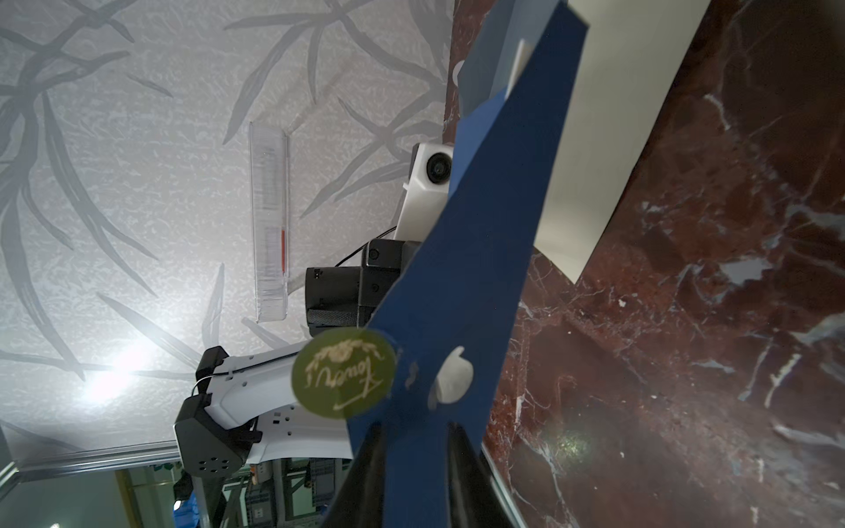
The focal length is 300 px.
**With the gripper opened to 50 mm, will the round green sticker fit between the fingers? True or false?**
true

**What's the depth of the round green sticker in this frame? Answer in a sentence.**
It's 82 mm away.

